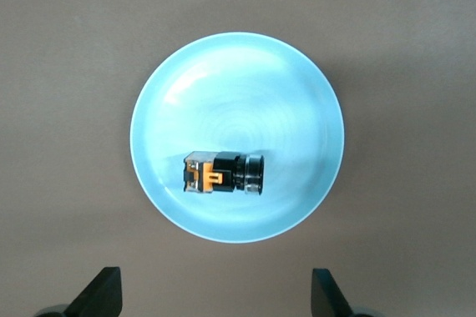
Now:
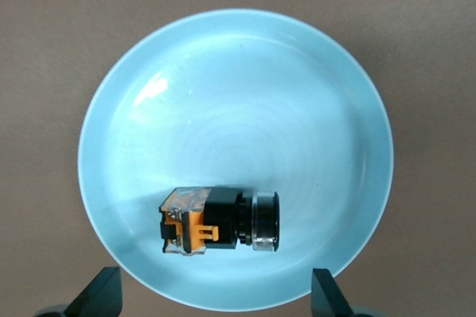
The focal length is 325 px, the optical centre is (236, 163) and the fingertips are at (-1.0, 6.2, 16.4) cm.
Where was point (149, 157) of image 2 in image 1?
[177, 128]
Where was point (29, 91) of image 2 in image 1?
[99, 78]
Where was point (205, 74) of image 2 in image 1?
[220, 74]
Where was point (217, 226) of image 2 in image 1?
[222, 173]
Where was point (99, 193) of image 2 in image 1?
[141, 151]
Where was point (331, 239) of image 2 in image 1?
[301, 195]
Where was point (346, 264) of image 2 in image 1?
[311, 211]
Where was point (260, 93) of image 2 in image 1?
[257, 88]
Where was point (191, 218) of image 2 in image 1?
[204, 167]
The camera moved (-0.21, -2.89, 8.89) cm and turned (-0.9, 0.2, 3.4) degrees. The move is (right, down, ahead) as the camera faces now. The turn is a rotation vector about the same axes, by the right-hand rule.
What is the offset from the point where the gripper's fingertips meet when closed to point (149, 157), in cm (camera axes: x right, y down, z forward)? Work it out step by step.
Match in image 1: (177, 128)
Lens distortion: small
Corrected for the turn = (177, 128) rotated by (0.9, -0.2, -3.4) degrees = (174, 126)
Disparity in y = 126 - 157 = -31 px
Pixels from centre = 126 - 163 = -37 px
Depth = (focal length · move down - pixels from centre · move ahead) / disparity = (325 · (-2.89) - (-37) · 8.89) / (-31) = (-939.25 - (-328.93)) / (-31) = -610.32 / (-31) = 19.7 cm
Right of the camera = (x - centre x) · depth / focal length = (149 - 236) · 19.7 / 325 = -5.3 cm
Down from the camera = (y - centre y) · depth / focal length = (157 - 163) · 19.7 / 325 = -0.4 cm
Offset = (right, down, depth) - fingertips = (-5.3, -0.4, 19.7) - (-1.0, 6.2, 16.4) = (-4.3, -6.6, 3.3) cm
Between the fingers? no
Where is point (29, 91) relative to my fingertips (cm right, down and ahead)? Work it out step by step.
Match in image 1: (99, 78)
Lens distortion: small
Corrected for the turn = (99, 78) rotated by (0.9, -0.2, -3.4) degrees = (92, 81)
Disparity in x = 92 - 29 = 63 px
Pixels from centre = 92 - 236 = -144 px
Depth = (focal length · move right - pixels from centre · move ahead) / disparity = (325 · (-0.21) - (-144) · 8.89) / 63 = (-68.25 - (-1280.16)) / 63 = 1211.91 / 63 = 19.2 cm
Right of the camera ≈ -12.4 cm
Down from the camera ≈ -4.3 cm
Offset = (right, down, depth) - fingertips = (-12.4, -4.3, 19.2) - (-1.0, 6.2, 16.4) = (-11.4, -10.5, 2.8) cm
Between the fingers? no
